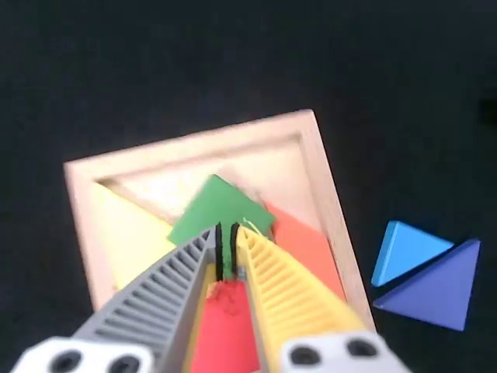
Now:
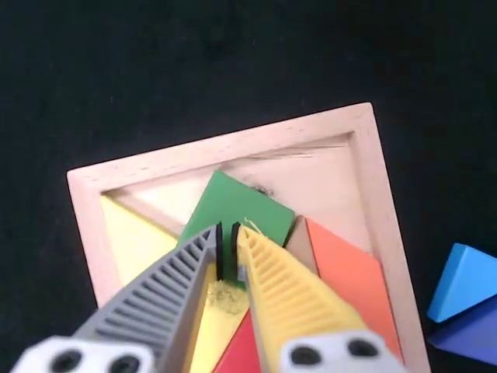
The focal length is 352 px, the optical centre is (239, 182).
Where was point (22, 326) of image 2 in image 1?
[19, 301]
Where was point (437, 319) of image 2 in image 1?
[377, 284]
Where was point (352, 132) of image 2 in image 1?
[299, 134]
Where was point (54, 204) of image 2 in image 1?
[53, 194]
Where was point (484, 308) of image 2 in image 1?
[416, 275]
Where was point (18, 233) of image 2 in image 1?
[20, 219]
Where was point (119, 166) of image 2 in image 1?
[110, 161]
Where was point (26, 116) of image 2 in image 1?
[31, 121]
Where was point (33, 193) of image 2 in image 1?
[34, 184]
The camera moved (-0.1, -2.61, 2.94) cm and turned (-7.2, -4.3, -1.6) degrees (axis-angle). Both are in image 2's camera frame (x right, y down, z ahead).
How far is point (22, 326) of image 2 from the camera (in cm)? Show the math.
Match in image 1: (19, 301)
Lens distortion: small
Without the rotation = (19, 301) rotated by (7.2, 4.3, 1.6) degrees = (58, 244)
Shift in y = 244 - 326 = -82 px
Pixels from centre = 244 - 182 = 62 px
Depth = (focal length · move down - pixels from centre · move ahead) / shift = (352 · (-2.61) - 62 · 2.94) / (-82) = (-918.72 - 182.28) / (-82) = -1101 / (-82) = 13.4 cm
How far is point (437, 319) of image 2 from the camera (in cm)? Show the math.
Match in image 1: (377, 284)
Lens distortion: small
Without the rotation = (377, 284) rotated by (7.2, 4.3, 1.6) degrees = (402, 244)
Shift in y = 244 - 319 = -75 px
Pixels from centre = 244 - 182 = 62 px
Depth = (focal length · move down - pixels from centre · move ahead) / shift = (352 · (-2.61) - 62 · 2.94) / (-75) = (-918.72 - 182.28) / (-75) = -1101 / (-75) = 14.7 cm
